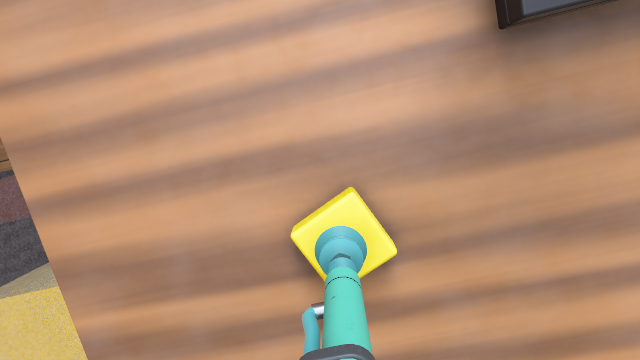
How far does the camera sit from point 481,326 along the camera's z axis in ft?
0.793

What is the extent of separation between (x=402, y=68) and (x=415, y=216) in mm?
96

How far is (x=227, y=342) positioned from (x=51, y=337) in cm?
83.0

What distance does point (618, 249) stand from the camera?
0.749 feet

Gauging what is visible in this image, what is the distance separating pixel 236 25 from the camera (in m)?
0.212

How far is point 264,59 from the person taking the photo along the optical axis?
21.5 centimetres

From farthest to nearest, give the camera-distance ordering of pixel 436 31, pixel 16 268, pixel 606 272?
pixel 16 268
pixel 606 272
pixel 436 31

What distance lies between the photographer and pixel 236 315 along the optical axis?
24.7 cm

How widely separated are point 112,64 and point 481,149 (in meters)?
0.242

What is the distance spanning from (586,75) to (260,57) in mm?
201

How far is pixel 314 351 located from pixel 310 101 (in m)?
0.150

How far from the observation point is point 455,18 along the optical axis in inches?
8.13

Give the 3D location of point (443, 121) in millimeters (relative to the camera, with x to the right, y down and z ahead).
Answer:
(78, -37, 218)

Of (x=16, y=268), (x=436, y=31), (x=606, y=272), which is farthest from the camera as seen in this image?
(x=16, y=268)

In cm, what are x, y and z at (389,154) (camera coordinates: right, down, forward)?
(4.5, -1.7, 22.3)

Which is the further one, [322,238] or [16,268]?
[16,268]

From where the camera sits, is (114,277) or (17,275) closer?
(114,277)

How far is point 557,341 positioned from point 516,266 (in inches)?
2.57

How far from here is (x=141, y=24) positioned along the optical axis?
21.4cm

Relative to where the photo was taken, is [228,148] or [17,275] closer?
[228,148]

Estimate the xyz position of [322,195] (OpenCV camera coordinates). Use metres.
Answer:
(0.002, 0.010, 0.229)

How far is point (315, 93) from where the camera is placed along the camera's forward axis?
0.713 feet

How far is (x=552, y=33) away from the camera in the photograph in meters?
0.206
